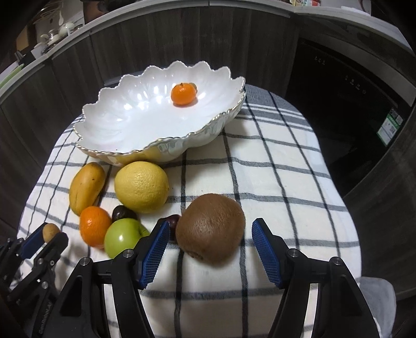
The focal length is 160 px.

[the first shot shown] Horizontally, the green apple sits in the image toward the left.
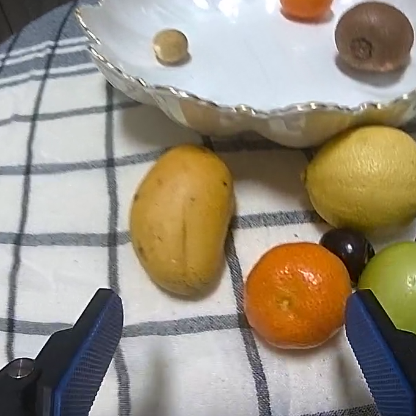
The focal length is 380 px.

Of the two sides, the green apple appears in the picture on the right.
